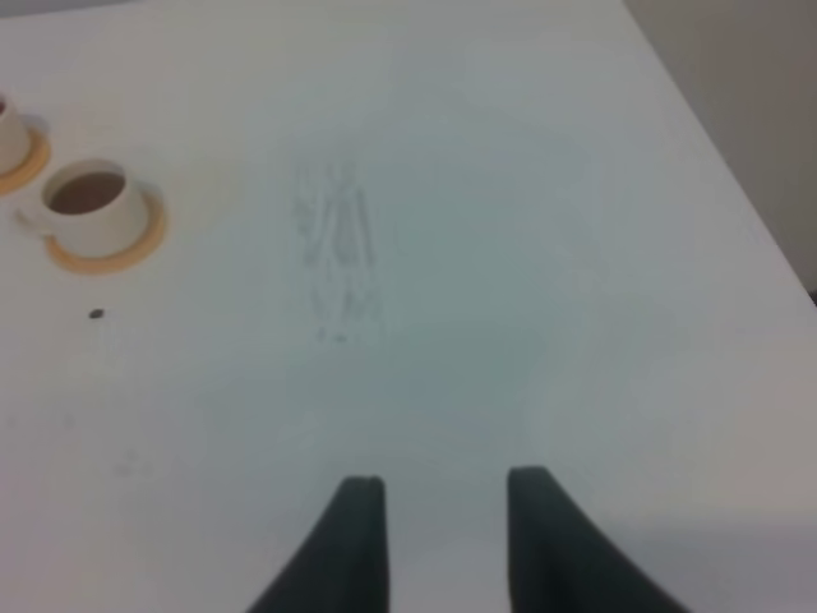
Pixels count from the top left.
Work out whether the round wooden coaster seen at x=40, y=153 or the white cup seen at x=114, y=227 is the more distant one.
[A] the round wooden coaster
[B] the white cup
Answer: A
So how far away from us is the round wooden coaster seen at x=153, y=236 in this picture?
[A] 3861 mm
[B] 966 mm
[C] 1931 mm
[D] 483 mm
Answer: D
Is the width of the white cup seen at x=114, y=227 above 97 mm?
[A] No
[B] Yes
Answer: A
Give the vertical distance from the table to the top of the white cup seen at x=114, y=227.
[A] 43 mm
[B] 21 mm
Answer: A
